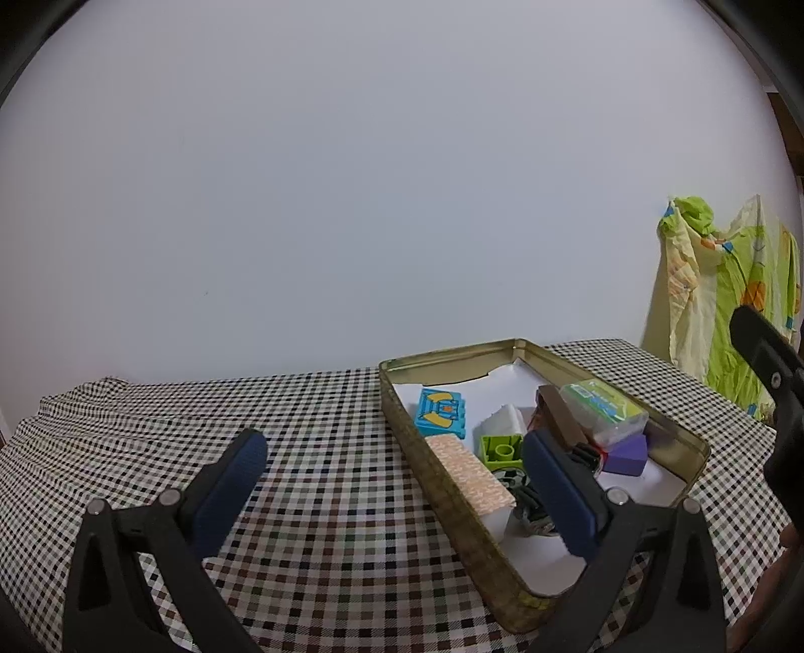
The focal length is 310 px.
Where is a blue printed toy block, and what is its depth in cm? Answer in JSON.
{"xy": [441, 412], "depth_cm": 24.6}
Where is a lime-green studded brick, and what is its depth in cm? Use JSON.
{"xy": [501, 448], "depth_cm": 18.5}
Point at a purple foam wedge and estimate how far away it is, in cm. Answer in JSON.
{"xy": [626, 454], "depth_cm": 17.7}
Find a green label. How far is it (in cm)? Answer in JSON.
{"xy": [600, 404], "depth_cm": 20.6}
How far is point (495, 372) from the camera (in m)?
0.366
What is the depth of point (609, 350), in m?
0.437
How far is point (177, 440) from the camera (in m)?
0.264
